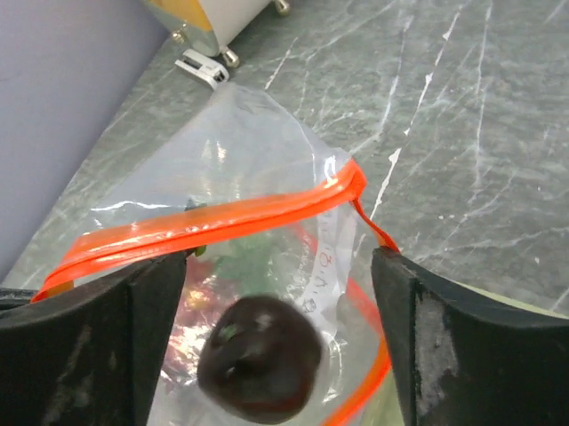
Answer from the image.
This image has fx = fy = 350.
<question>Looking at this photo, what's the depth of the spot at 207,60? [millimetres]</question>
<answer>It's about 556mm away.</answer>
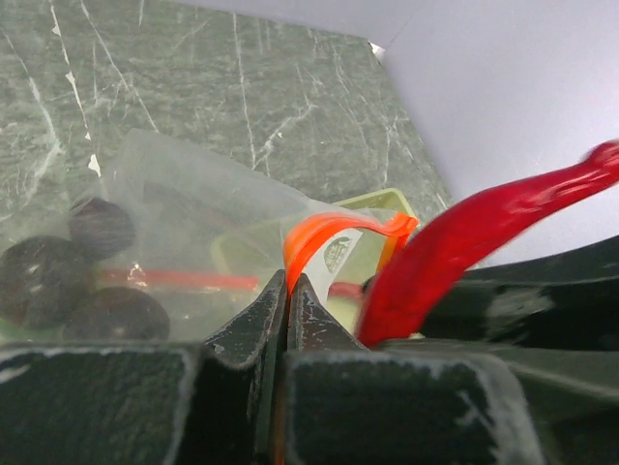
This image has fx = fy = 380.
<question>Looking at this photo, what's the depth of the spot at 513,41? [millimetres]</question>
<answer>It's about 652mm away.</answer>
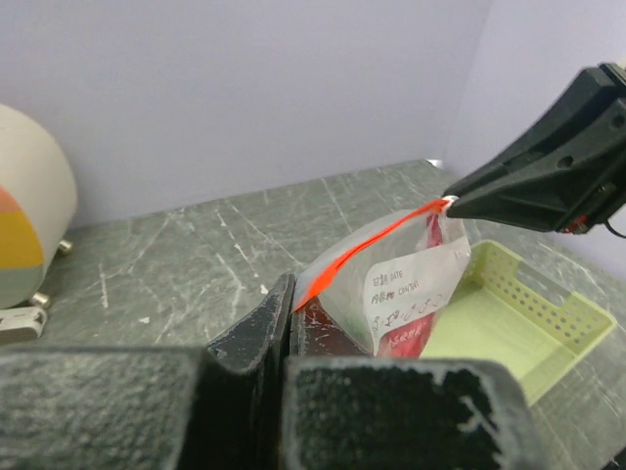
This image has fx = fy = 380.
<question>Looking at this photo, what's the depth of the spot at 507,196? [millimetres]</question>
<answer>It's about 265mm away.</answer>
